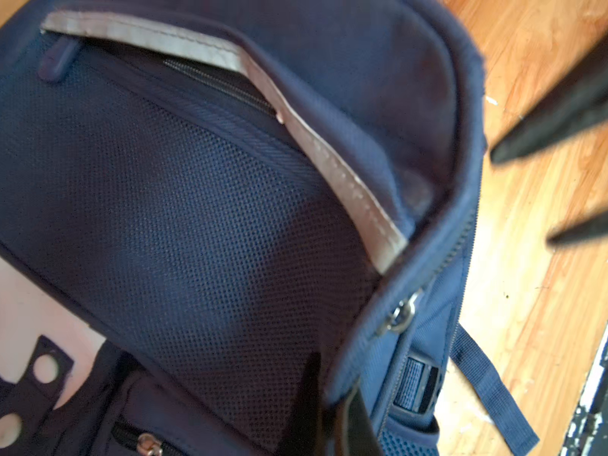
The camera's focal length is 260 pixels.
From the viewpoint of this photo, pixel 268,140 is 9.7cm away.
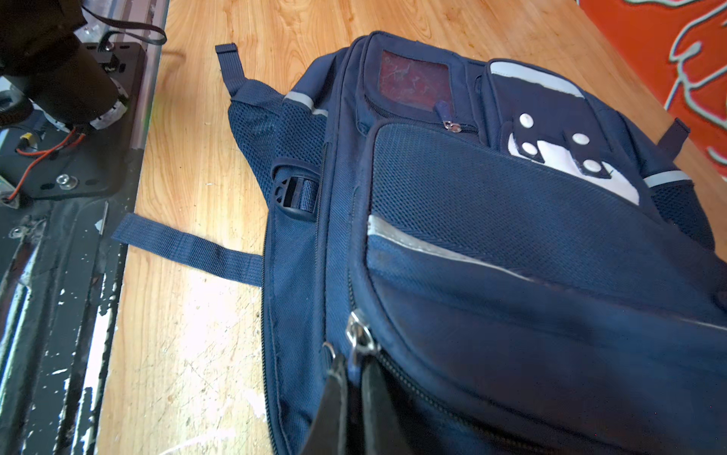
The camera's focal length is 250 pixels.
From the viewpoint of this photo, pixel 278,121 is 24.0cm away.
